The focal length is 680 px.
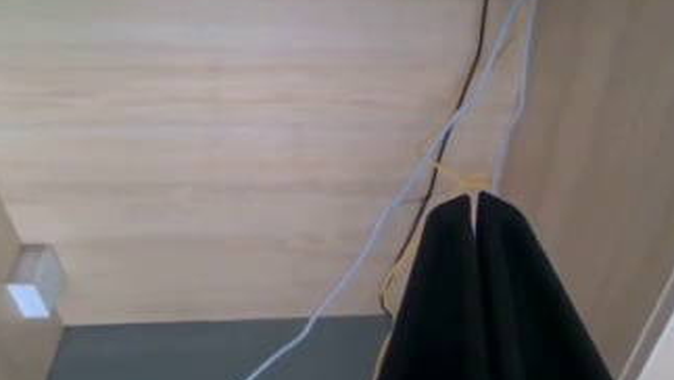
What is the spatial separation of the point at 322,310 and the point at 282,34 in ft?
1.74

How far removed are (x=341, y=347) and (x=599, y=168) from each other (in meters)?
0.67

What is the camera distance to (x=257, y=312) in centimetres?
123.0

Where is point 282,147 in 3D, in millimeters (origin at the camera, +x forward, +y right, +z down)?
(989, -73, -57)

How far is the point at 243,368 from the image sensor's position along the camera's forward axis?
116.4 centimetres

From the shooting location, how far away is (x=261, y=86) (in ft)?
3.03

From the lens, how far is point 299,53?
2.925 feet

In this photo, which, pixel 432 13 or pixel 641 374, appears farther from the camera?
pixel 432 13

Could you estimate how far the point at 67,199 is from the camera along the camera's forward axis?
105.6 centimetres

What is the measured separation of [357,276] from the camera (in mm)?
1164

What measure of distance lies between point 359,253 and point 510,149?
1.057 feet

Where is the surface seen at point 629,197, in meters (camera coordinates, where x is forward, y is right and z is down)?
(0.557, 0.243, 0.006)

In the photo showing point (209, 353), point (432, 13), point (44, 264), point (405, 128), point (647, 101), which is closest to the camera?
point (647, 101)

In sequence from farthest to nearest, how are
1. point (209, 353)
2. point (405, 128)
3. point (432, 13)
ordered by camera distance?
point (209, 353) > point (405, 128) > point (432, 13)

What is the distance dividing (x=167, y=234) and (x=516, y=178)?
53.7 cm

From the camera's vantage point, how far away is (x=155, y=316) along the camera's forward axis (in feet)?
4.04

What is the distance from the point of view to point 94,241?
1.11 meters

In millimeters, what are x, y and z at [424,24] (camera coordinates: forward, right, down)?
(860, 108, -200)

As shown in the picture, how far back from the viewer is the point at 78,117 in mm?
962

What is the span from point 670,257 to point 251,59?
0.58m

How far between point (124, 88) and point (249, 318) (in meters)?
0.48

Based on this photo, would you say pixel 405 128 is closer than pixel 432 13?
No
